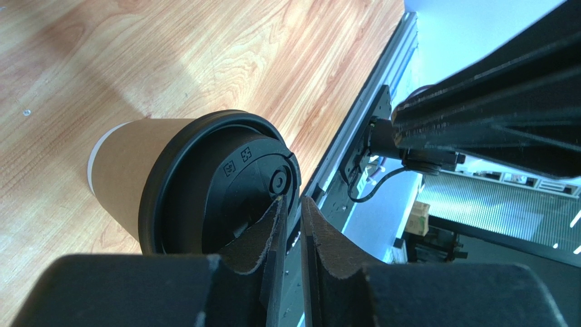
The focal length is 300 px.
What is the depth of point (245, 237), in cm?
9.1
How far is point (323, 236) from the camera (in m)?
0.091
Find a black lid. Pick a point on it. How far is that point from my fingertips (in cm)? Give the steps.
Where the fingertips would meet: at (293, 204), depth ≈ 14.9 cm
Black lid: at (224, 168), depth ≈ 11.3 cm
Forward = object depth − fingertip depth = 11.3 − 14.9 = -3.6 cm
Right of the fingertips ≈ -2.6 cm
Down from the fingertips ≈ -1.8 cm
Distance = √(forward² + right² + down²) = √((-3.6)² + (-2.6)² + (-1.8)²) = 4.8 cm
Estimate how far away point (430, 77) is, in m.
0.729
